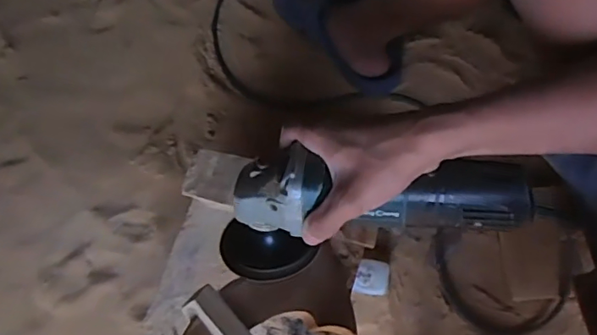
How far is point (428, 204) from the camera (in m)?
0.394
